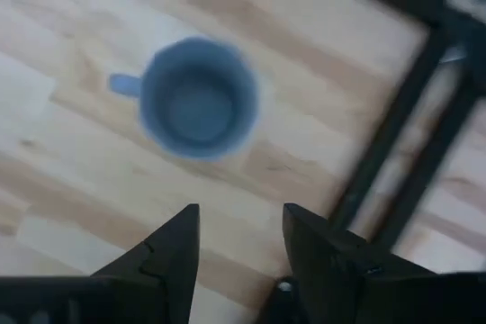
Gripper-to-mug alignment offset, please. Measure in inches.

1.3 inches left, 0.8 inches up

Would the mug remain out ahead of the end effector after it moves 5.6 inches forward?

Yep

